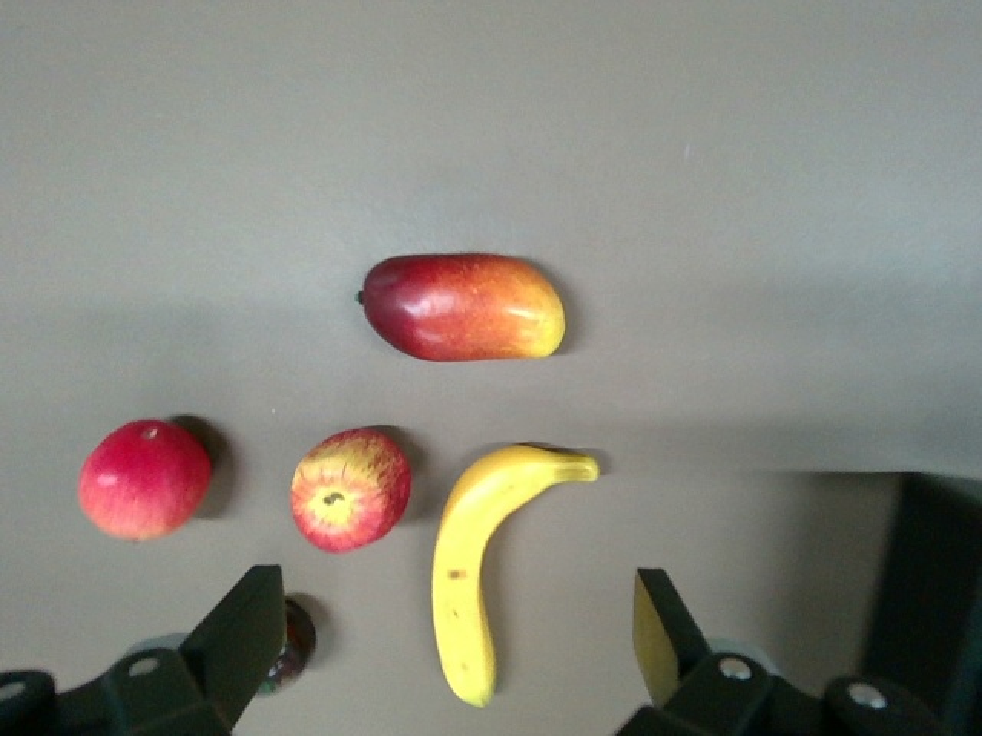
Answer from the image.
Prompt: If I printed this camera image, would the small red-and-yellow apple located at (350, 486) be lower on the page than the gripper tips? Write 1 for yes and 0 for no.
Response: 0.

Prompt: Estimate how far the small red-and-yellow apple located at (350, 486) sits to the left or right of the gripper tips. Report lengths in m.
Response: 0.075m left, roughly.

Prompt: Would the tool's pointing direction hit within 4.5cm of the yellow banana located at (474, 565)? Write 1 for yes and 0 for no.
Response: 0

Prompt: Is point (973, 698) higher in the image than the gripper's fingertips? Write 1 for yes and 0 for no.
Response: 0.

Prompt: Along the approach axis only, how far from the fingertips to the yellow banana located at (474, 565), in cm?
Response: Something like 20.1cm.

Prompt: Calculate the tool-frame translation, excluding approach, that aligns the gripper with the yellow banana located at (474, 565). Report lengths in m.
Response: Move 0.003m left and 0.074m down.

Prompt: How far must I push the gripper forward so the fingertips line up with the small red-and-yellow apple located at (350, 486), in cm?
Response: It's 18.1cm.

